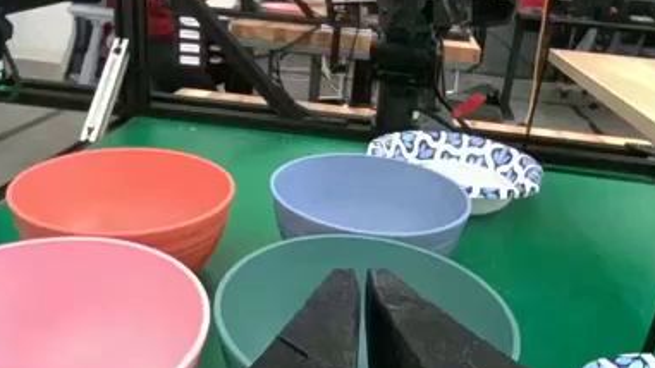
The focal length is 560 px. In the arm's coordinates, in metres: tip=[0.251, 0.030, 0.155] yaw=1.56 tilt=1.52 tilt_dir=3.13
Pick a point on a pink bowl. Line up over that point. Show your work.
Pink bowl: pixel (52, 325)
Spot straight below the gripper: below the image
Error right in the image ≈ -0.151 m
Error up in the image ≈ 0.166 m
Image right, in the arm's axes = (cos(yaw), sin(yaw)) = (cos(1.56), sin(1.56)) = (0.011, 1.000)
Image up, in the arm's axes = (-sin(yaw), cos(yaw)) = (-1.000, 0.011)
Move = error right × image right + error up × image up = -0.151 × (0.011, 1.000) + 0.166 × (-1.000, 0.011) = (-0.168, -0.149) m
Goal = tip + move = (0.251, 0.030) + (-0.168, -0.149) = (0.083, -0.119) m
Length of the move = √((-0.168)² + (-0.149)²) = 0.225 m
Lined up to begin with (within 0.02 m)? 0.225 ≥ 0.02, so no
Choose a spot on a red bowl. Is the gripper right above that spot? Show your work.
Red bowl: pixel (146, 196)
Spot straight below the gripper: below the image
Error right in the image ≈ -0.144 m
Error up in the image ≈ 0.330 m
Image right, in the arm's axes = (cos(yaw), sin(yaw)) = (cos(1.56), sin(1.56)) = (0.011, 1.000)
Image up, in the arm's axes = (-sin(yaw), cos(yaw)) = (-1.000, 0.011)
Move = error right × image right + error up × image up = -0.144 × (0.011, 1.000) + 0.330 × (-1.000, 0.011) = (-0.332, -0.140) m
Goal = tip + move = (0.251, 0.030) + (-0.332, -0.140) = (-0.081, -0.110) m
Length of the move = √((-0.332)² + (-0.140)²) = 0.360 m
Lined up (within 0.02 m)? 0.360 ≥ 0.02, so no
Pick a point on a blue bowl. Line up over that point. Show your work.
Blue bowl: pixel (346, 195)
Spot straight below the gripper: below the image
Error right in the image ≈ 0.021 m
Error up in the image ≈ 0.358 m
Image right, in the arm's axes = (cos(yaw), sin(yaw)) = (cos(1.56), sin(1.56)) = (0.011, 1.000)
Image up, in the arm's axes = (-sin(yaw), cos(yaw)) = (-1.000, 0.011)
Move = error right × image right + error up × image up = 0.021 × (0.011, 1.000) + 0.358 × (-1.000, 0.011) = (-0.358, 0.025) m
Goal = tip + move = (0.251, 0.030) + (-0.358, 0.025) = (-0.107, 0.055) m
Length of the move = √((-0.358)² + 0.025²) = 0.359 m
Lined up to begin with (within 0.02 m)? 0.359 ≥ 0.02, so no
